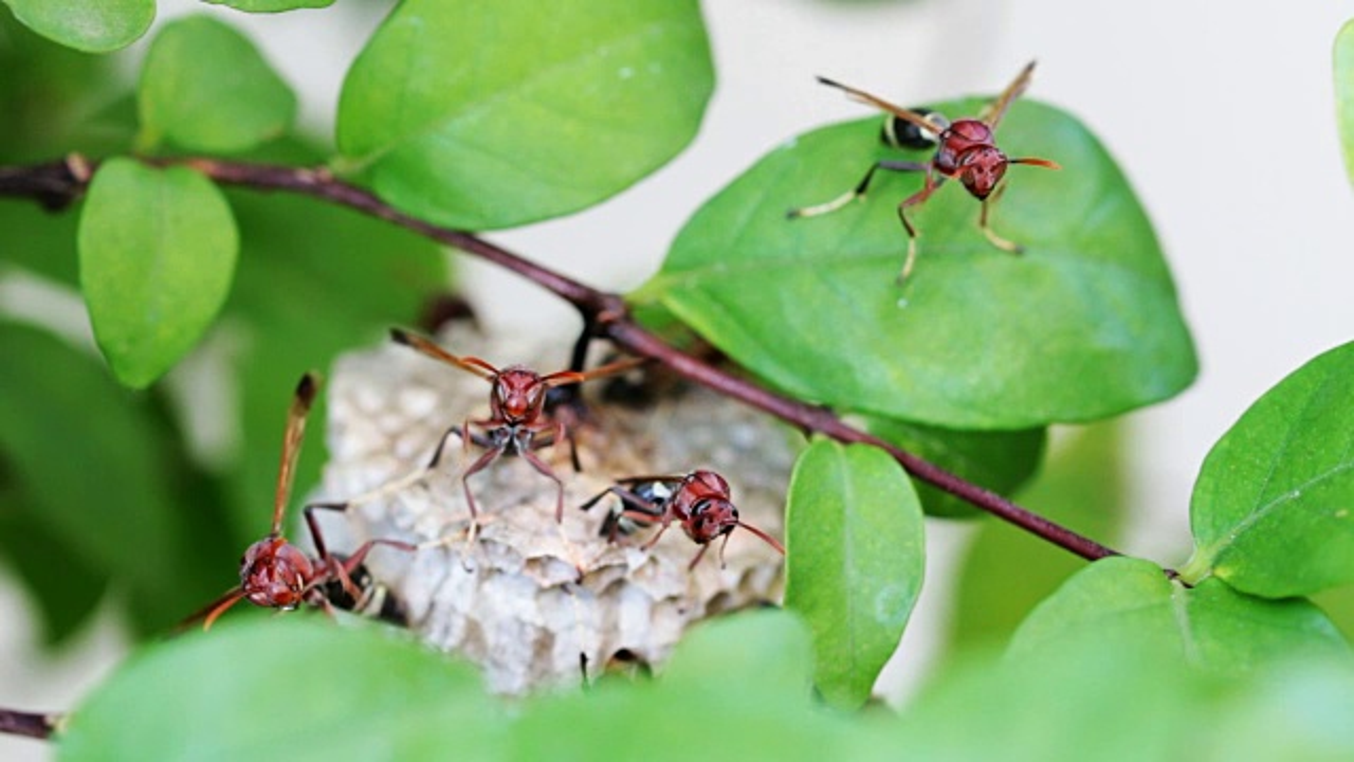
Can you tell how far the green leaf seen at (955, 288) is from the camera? 16.7 cm
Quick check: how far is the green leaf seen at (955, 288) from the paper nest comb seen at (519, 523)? 3.0 cm
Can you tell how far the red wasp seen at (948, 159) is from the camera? 16.4 cm
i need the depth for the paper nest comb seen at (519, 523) 16.2 cm
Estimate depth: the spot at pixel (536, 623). 15.9 cm
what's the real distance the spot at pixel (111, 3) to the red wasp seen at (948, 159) 5.1 cm
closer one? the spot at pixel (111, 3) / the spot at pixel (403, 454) the spot at pixel (111, 3)
